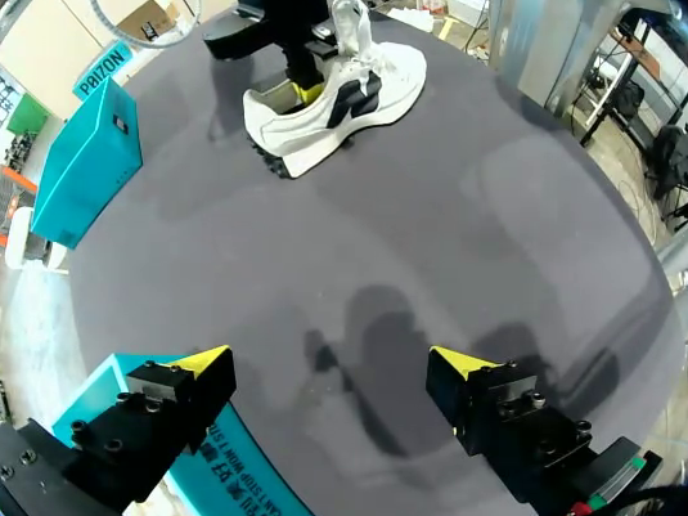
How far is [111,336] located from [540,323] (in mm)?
639

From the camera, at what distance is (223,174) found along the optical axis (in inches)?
14.50

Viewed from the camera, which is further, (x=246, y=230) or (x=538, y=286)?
(x=246, y=230)

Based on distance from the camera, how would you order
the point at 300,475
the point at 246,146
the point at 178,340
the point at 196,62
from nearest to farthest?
1. the point at 300,475
2. the point at 178,340
3. the point at 246,146
4. the point at 196,62

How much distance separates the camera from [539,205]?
283mm

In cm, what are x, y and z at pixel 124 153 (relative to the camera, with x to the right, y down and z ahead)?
(-42.6, -19.9, 37.1)

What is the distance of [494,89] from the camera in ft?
1.115

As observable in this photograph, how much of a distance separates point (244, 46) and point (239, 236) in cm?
23.1

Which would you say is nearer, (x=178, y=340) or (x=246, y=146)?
(x=178, y=340)

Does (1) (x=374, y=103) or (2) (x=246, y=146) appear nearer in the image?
(1) (x=374, y=103)

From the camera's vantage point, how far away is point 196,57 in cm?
52.5

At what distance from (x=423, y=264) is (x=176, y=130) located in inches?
20.30

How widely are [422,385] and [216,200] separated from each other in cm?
35.8

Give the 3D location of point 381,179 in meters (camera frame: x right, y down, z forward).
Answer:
(0.047, -0.096, 0.324)

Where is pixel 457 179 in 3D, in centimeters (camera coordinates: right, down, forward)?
(14.2, -9.6, 30.9)

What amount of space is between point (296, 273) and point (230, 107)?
1.140 feet

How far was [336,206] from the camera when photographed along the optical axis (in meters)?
0.323

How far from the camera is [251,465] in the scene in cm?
22.1

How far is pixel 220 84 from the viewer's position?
44.7 cm

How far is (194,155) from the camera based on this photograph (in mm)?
394

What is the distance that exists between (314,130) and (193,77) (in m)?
0.487

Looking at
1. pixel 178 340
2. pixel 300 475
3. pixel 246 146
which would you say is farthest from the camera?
pixel 246 146

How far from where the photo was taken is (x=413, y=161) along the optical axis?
1.065ft
